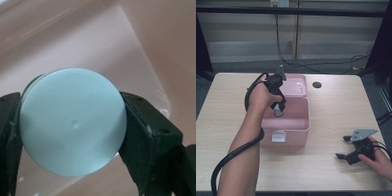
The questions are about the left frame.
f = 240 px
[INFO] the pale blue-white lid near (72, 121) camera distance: 9.0 centimetres
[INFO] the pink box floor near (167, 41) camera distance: 22.2 centimetres
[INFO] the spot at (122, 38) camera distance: 24.3 centimetres
